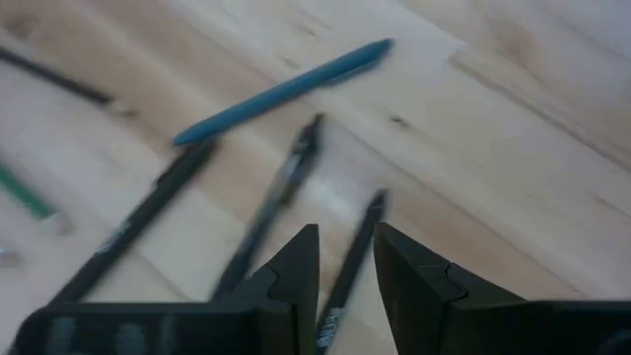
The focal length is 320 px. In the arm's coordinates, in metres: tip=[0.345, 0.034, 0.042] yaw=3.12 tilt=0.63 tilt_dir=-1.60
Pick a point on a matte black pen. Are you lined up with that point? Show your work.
Matte black pen: pixel (299, 164)
Going straight down, the gripper lands at: (336, 244)
Gap right in the image ≈ -0.020 m
Gap up in the image ≈ 0.043 m
Image right, in the arm's axes = (cos(yaw), sin(yaw)) = (cos(3.12), sin(3.12)) = (-1.000, 0.022)
Image up, in the arm's axes = (-sin(yaw), cos(yaw)) = (-0.022, -1.000)
Move = gap right · image right + gap up · image up = -0.020 · (-1.000, 0.022) + 0.043 · (-0.022, -1.000) = (0.019, -0.043) m
Goal = tip + move = (0.345, 0.034) + (0.019, -0.043) = (0.364, -0.009) m
Distance to move = √(0.019² + (-0.043)²) = 0.047 m
Lined up (within 0.02 m)? 0.047 ≥ 0.02, so no
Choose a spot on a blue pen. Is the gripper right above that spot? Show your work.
Blue pen: pixel (362, 59)
Going straight down, the gripper lands at: (336, 244)
Gap right in the image ≈ 0.017 m
Gap up in the image ≈ 0.109 m
Image right, in the arm's axes = (cos(yaw), sin(yaw)) = (cos(3.12), sin(3.12)) = (-1.000, 0.022)
Image up, in the arm's axes = (-sin(yaw), cos(yaw)) = (-0.022, -1.000)
Move = gap right · image right + gap up · image up = 0.017 · (-1.000, 0.022) + 0.109 · (-0.022, -1.000) = (-0.019, -0.109) m
Goal = tip + move = (0.345, 0.034) + (-0.019, -0.109) = (0.326, -0.075) m
Distance to move = √((-0.019)² + (-0.109)²) = 0.111 m
Lined up (within 0.02 m)? 0.111 ≥ 0.02, so no
